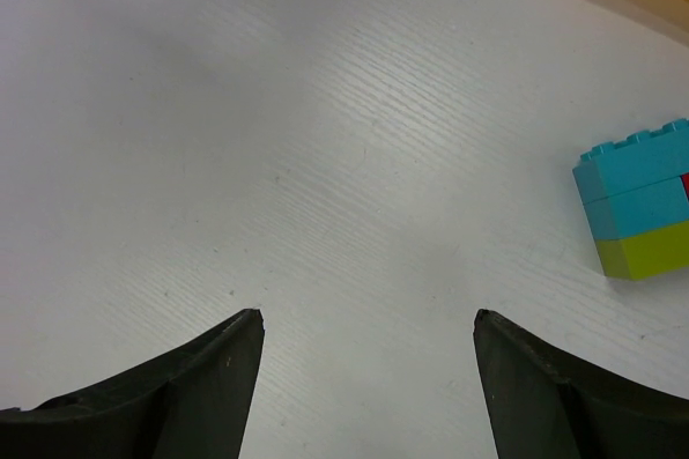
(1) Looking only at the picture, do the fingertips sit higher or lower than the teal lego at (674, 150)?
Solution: Lower
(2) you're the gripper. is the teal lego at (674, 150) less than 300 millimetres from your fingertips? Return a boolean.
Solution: True
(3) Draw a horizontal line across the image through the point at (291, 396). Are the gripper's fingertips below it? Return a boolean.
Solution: False
